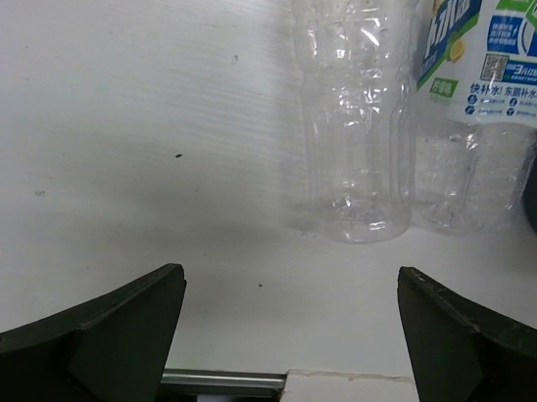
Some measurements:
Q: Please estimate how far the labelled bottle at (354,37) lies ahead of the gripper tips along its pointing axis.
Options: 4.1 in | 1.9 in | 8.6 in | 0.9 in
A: 4.1 in
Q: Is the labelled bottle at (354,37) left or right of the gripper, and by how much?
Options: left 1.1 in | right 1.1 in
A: right 1.1 in
